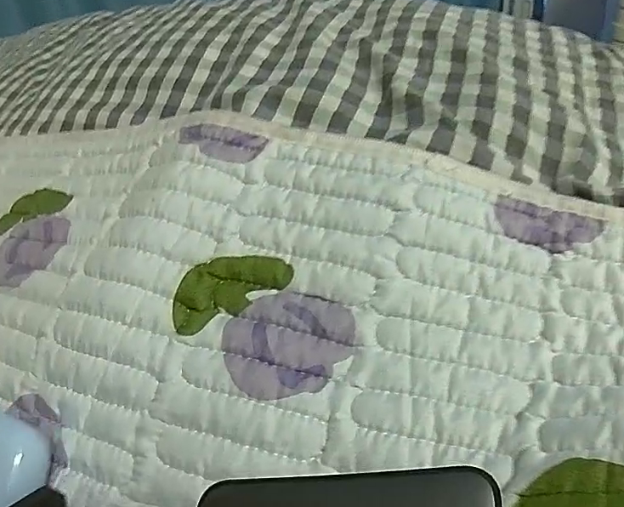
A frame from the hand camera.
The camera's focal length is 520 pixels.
Which is nearer in depth, the point at <511, 257> or the point at <132, 179>?
point at <511, 257>

How far from the camera would you say the point at <339, 185> is in centimetres? A rough figure will do. Number only.
21

I'm wondering how far the point at <382, 290> is from the point at <332, 66>. Use centimetres. A rough figure will do. Number only.
14

If I'm looking through this camera, how far away is the point at <430, 127> in centimetres? A rough figure will do. Number only.
23

Estimate depth: the point at <382, 290>. Use centimetres. A rough figure will do. Number only.
19

